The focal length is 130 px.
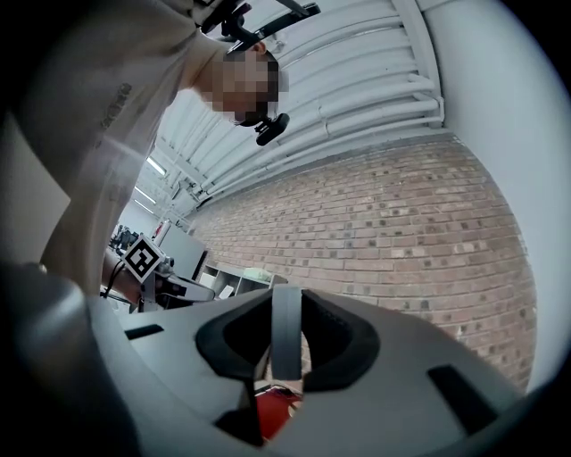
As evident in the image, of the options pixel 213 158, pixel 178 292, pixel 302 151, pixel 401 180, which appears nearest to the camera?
pixel 178 292

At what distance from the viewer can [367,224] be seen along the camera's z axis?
0.704 m

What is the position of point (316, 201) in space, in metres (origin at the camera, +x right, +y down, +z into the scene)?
(0.208, -0.189, 1.029)

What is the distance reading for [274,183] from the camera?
1.582 metres

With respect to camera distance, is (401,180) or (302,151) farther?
(302,151)

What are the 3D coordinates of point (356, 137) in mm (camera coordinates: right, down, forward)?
(615, -808, 1037)

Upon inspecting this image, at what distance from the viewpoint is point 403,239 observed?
55.0cm

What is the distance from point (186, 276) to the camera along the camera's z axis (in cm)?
127.6

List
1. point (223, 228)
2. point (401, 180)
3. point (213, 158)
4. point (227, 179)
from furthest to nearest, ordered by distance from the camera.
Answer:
point (213, 158)
point (227, 179)
point (223, 228)
point (401, 180)

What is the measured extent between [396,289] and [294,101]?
183.4 cm

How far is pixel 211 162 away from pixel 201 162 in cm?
26.3

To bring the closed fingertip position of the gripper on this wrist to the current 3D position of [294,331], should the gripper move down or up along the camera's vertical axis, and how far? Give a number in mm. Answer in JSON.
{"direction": "down", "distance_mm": 19}

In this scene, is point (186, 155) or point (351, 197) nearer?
point (351, 197)

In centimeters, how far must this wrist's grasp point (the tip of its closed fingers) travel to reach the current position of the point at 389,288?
63.1

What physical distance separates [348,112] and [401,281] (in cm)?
145.4

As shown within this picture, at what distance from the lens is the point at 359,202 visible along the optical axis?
0.811 metres

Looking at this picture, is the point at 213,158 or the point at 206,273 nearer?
the point at 206,273

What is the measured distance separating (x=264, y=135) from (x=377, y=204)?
74.7 centimetres

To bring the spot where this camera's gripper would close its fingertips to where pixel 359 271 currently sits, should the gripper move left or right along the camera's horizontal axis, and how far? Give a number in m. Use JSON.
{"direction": "right", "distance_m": 0.353}

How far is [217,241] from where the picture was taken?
1.581m

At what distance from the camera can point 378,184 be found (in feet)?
2.605

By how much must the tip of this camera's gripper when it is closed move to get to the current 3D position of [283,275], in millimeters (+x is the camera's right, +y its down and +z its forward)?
(-34, 266, 719)

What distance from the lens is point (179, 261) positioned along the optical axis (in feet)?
4.059

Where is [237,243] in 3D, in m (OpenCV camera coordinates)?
(-0.525, 0.180, 1.300)

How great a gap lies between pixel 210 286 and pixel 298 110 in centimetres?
196.3

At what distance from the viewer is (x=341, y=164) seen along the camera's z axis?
1.115 meters

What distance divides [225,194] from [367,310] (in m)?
2.854
